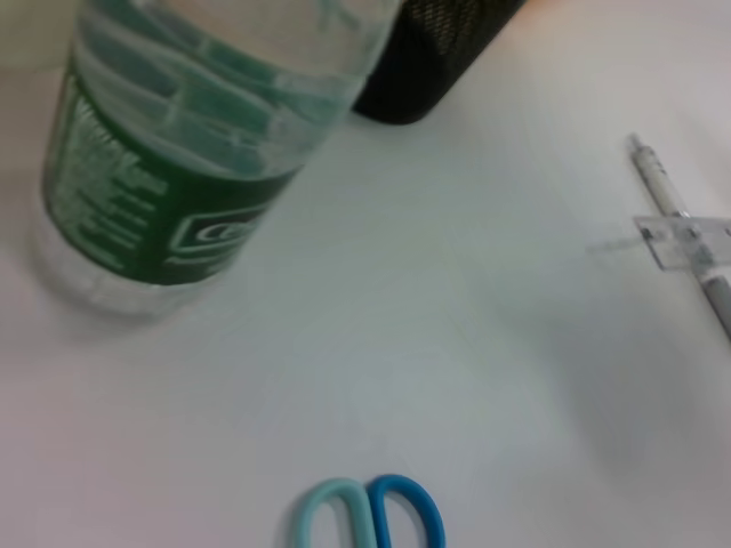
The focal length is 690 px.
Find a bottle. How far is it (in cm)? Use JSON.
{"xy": [170, 148], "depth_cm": 14.3}
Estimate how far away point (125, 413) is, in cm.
19.9
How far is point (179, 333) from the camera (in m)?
0.22
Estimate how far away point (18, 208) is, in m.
0.21
